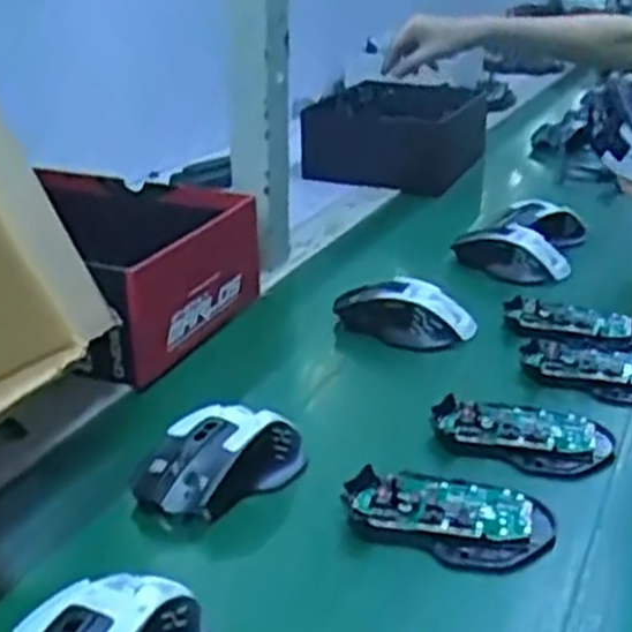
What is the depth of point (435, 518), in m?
0.51
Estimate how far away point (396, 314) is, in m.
0.71
